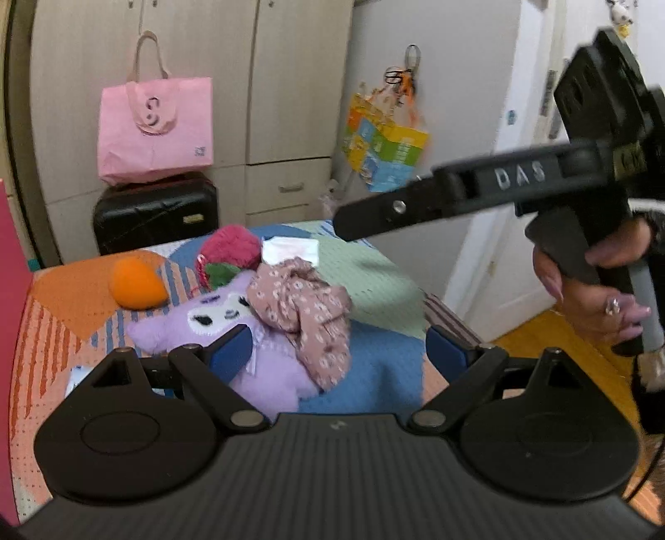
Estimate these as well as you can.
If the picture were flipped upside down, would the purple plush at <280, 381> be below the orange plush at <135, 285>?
No.
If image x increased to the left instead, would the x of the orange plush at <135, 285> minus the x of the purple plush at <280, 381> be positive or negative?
Positive.
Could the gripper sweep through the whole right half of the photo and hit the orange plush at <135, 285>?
No.
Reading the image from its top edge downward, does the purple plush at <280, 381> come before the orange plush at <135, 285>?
No.
